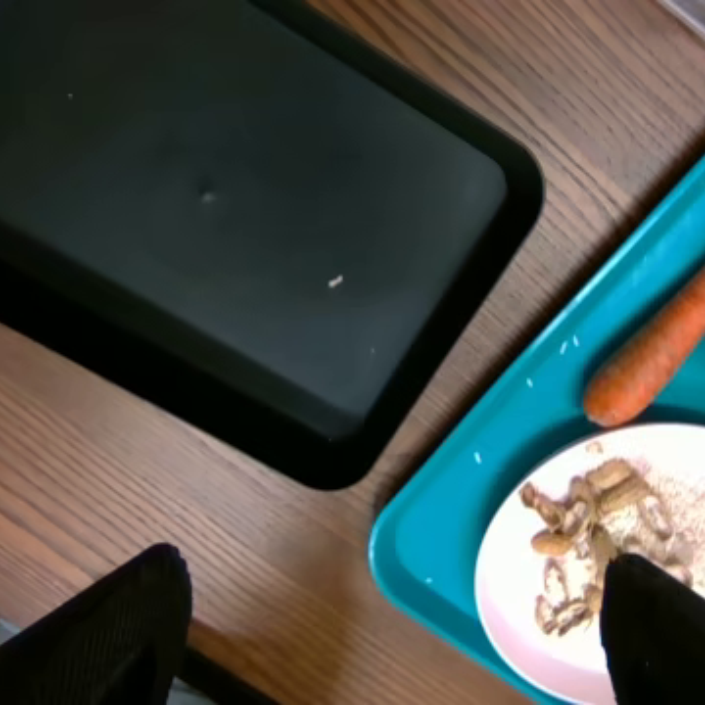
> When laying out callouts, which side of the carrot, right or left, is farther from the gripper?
Right
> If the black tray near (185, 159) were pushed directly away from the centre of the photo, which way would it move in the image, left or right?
Left
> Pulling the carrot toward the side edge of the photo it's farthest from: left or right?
Left
